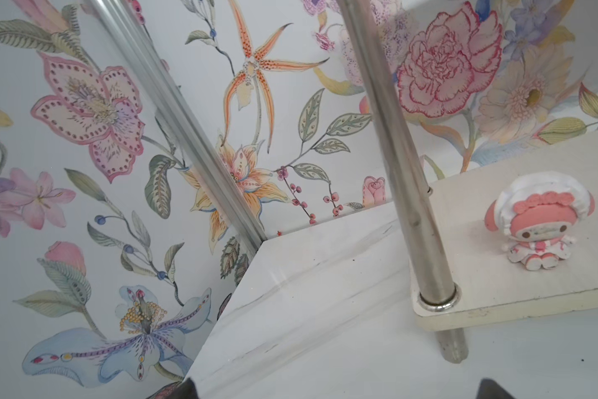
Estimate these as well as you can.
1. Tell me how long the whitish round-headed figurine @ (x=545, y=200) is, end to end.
63 mm
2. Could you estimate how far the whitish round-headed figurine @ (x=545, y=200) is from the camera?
168 mm
